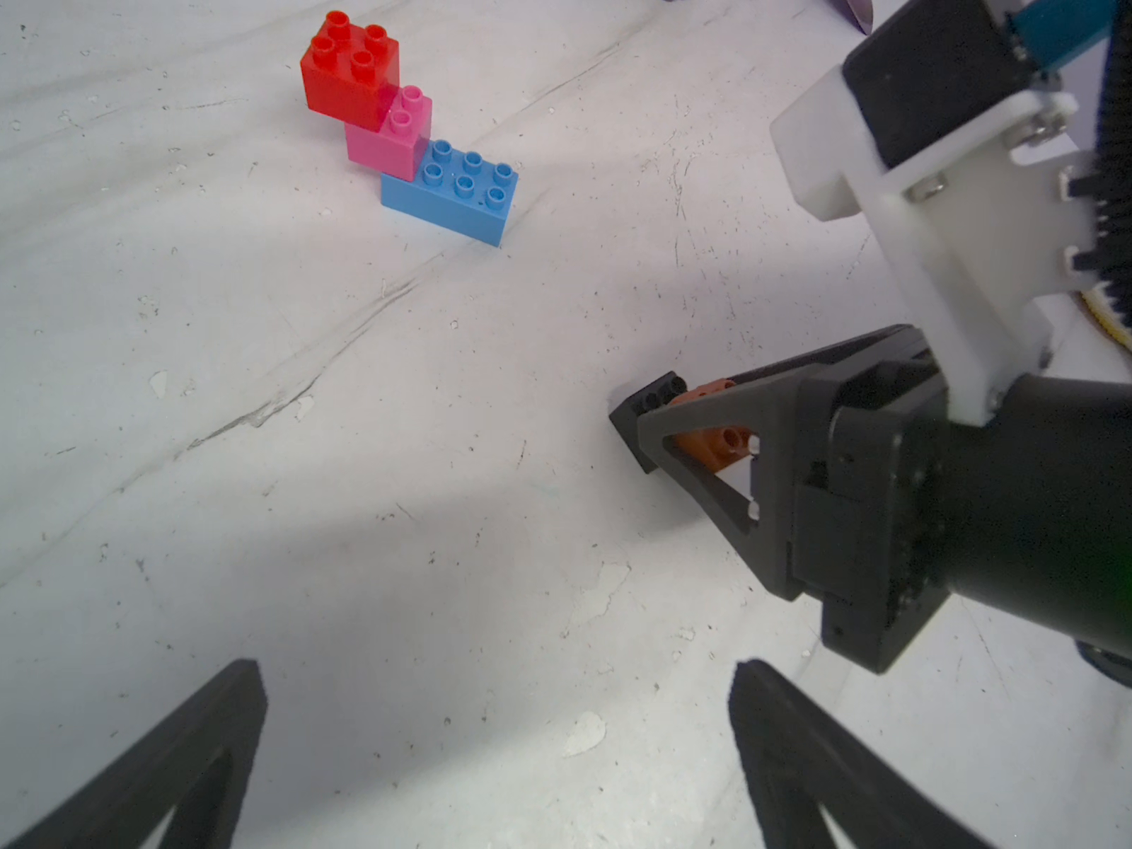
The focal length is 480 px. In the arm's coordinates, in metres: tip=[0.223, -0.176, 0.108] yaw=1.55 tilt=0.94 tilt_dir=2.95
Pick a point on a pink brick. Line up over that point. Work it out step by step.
Pink brick: at (394, 148)
Where the gripper would land: (448, 677)
Gap right in the picture: about -0.038 m
Gap up in the picture: about 0.199 m
Picture right, in the arm's axes = (cos(yaw), sin(yaw)) = (cos(1.55), sin(1.55)) = (0.021, 1.000)
Picture up, in the arm's axes = (-sin(yaw), cos(yaw)) = (-1.000, 0.021)
Move = gap right * picture right + gap up * picture up = -0.038 * (0.021, 1.000) + 0.199 * (-1.000, 0.021) = (-0.200, -0.034) m
New position = tip + move = (0.223, -0.176) + (-0.200, -0.034) = (0.023, -0.210) m
Length of the move = sqrt((-0.200)^2 + (-0.034)^2) = 0.203 m
Lined up before moving (within 0.02 m)? 0.203 >= 0.02, so no
